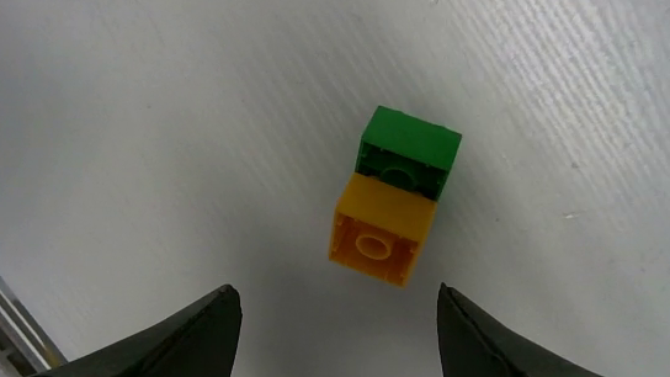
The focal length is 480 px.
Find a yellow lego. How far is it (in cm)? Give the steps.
Position in the image: (381, 221)
Edge pixels: (335, 213), (423, 245)
Span in pixels = √((423 - 335)² + (245 - 213)²) = 94 px
Physical span ≈ 3.2 cm
Distance from the camera = focal length × physical span / span in pixels = 480 × 3.2 / 94 = 16.3 cm
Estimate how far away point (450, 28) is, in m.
0.176
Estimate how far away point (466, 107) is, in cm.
18.3
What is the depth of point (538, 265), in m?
0.196
